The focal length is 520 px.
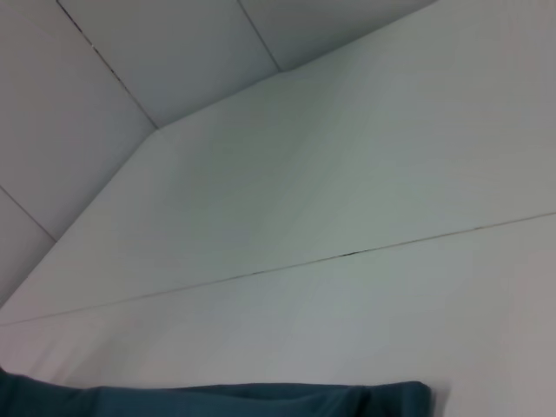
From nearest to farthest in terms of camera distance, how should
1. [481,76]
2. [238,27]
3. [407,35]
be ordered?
[481,76] → [407,35] → [238,27]

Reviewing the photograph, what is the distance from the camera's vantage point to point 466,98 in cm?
57.6

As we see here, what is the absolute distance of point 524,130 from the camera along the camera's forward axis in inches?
18.70

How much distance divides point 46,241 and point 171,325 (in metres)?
0.596

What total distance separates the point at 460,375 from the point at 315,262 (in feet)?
0.641

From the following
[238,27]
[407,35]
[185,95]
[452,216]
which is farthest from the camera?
[185,95]

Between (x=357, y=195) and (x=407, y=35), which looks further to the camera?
(x=407, y=35)

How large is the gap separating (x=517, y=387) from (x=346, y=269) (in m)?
0.186

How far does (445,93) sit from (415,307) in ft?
1.053

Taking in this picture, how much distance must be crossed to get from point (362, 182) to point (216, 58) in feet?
2.061

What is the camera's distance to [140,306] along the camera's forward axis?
2.042 feet

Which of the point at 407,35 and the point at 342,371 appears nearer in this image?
the point at 342,371

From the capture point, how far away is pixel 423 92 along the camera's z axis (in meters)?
0.644

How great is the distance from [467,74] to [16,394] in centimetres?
59.5

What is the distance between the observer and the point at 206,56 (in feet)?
3.555

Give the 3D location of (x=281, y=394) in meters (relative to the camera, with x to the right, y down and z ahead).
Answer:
(-0.001, 0.135, 0.387)

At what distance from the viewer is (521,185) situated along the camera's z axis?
0.422 meters

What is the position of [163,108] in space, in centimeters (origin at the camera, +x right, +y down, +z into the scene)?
(-27.6, -23.8, 122.6)

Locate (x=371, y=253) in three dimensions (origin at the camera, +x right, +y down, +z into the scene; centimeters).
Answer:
(7.7, 3.7, 45.8)

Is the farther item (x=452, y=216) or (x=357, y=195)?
(x=357, y=195)

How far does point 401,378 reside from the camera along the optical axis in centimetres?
34.2

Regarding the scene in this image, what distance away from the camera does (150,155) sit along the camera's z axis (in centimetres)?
113.3

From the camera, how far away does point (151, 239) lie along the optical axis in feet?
2.504
